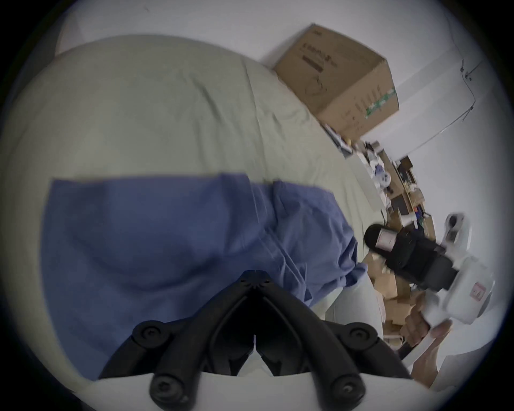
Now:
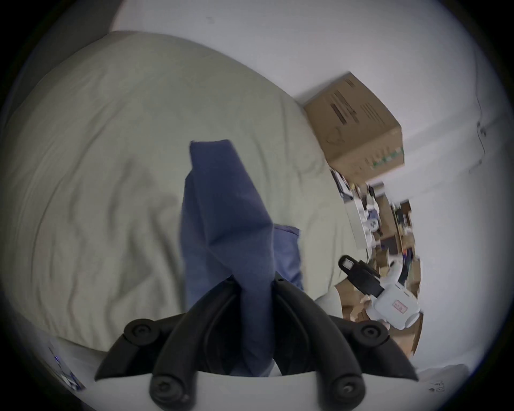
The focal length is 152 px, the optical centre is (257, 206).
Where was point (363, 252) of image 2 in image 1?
[379, 215]
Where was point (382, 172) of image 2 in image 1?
[377, 122]
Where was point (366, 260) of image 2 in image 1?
[383, 223]
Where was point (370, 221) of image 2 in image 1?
[381, 175]
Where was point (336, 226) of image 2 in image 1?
[344, 183]
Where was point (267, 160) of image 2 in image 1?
[219, 102]
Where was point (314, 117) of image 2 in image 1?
[287, 75]
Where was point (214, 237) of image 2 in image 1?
moved
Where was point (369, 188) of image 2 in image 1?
[366, 145]
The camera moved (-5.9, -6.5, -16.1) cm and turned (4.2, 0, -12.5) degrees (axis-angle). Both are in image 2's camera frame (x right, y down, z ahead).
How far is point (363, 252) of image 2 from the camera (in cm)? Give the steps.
Match in image 1: (379, 215)
Lens distortion: too large to triangulate
Estimated depth ≈ 76.7 cm
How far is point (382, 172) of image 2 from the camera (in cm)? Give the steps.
Match in image 1: (377, 122)
Lens distortion: too large to triangulate
Estimated depth ≈ 87.4 cm
